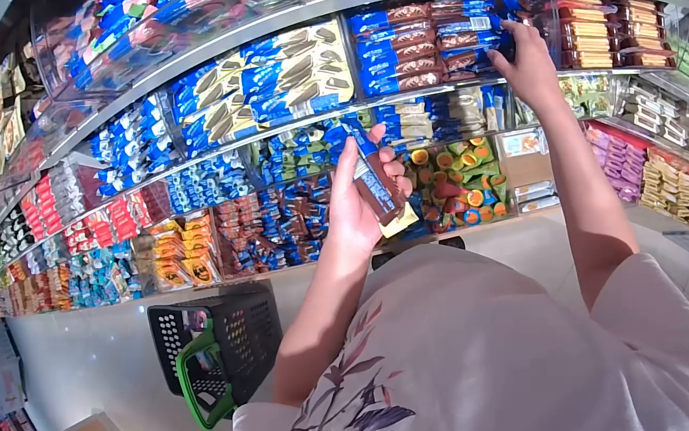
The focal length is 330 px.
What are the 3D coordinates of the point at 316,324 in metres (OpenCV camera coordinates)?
(-0.036, 0.127, 0.365)

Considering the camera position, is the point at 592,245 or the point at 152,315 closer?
the point at 592,245

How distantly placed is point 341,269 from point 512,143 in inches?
28.71

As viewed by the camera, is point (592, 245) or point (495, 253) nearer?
point (592, 245)

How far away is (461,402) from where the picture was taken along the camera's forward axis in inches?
6.47

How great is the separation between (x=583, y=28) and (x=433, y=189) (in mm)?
612

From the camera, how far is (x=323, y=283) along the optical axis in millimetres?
374

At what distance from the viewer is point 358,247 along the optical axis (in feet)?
1.21

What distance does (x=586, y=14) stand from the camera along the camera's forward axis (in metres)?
0.33

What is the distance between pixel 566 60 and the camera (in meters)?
0.36

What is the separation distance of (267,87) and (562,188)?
399mm

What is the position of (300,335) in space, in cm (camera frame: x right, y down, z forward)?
(-5.7, 14.1, 37.0)

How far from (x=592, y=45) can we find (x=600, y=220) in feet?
0.99

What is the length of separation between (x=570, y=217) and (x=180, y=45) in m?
0.48

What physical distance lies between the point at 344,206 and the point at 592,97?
0.67m

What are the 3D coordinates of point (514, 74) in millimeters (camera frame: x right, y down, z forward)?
(200, -177, 331)

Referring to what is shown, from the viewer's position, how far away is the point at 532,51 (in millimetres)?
314

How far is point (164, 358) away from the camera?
110.0cm

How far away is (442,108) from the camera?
663mm

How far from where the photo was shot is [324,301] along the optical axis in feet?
1.21
